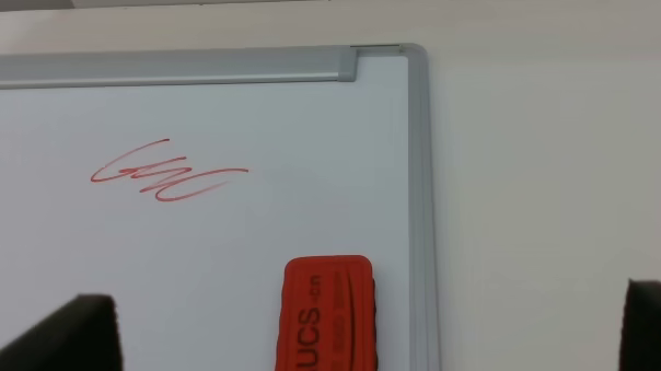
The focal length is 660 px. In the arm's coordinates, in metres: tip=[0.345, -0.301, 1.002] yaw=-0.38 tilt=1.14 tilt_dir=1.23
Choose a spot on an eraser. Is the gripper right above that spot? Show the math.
Eraser: pixel (322, 336)
Going straight down, the gripper lands: below the picture
Gap right in the picture ≈ -0.034 m
Gap up in the picture ≈ 0.119 m
Picture right, in the arm's axes = (cos(yaw), sin(yaw)) = (cos(-0.38), sin(-0.38)) = (0.929, -0.371)
Picture up, in the arm's axes = (-sin(yaw), cos(yaw)) = (0.371, 0.929)
Move = gap right × picture right + gap up × picture up = -0.034 × (0.929, -0.371) + 0.119 × (0.371, 0.929) = (0.013, 0.123) m
New position = tip + move = (0.345, -0.301) + (0.013, 0.123) = (0.358, -0.178) m
Length of the move = √(0.013² + 0.123²) = 0.124 m
Lined up (within 0.02 m)? 0.124 ≥ 0.02, so no
